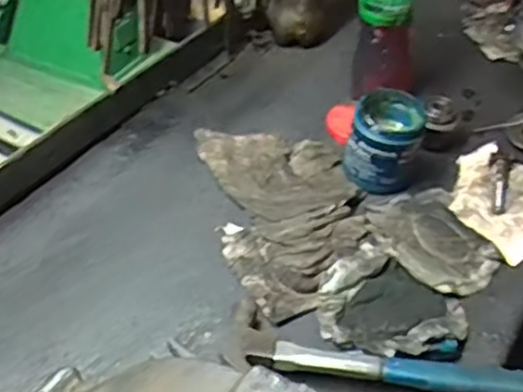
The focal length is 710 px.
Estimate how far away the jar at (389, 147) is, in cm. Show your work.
Opposite edges: (397, 89), (371, 194)
Real size ≈ 13.7 cm
Apparent size = √((397 − 371)² + (194 − 89)²) = 108 px
Depth = focal length × real size / apparent size = 710 × 13.7 / 108 = 90.1 cm
